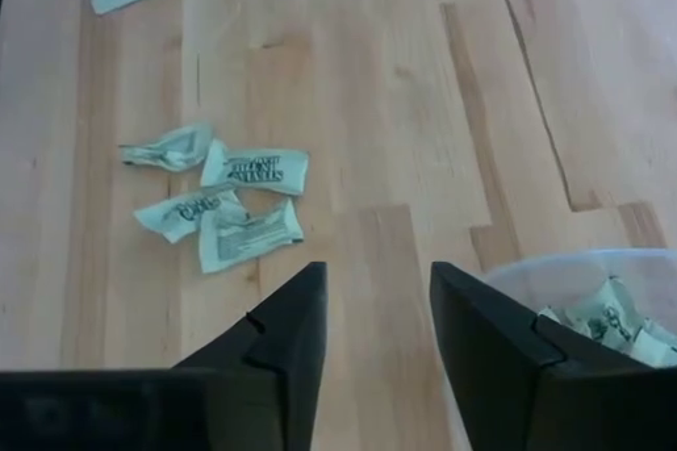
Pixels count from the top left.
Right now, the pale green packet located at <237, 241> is 149 mm from the gripper tips.
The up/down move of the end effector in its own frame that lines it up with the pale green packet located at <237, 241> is 44 mm down.
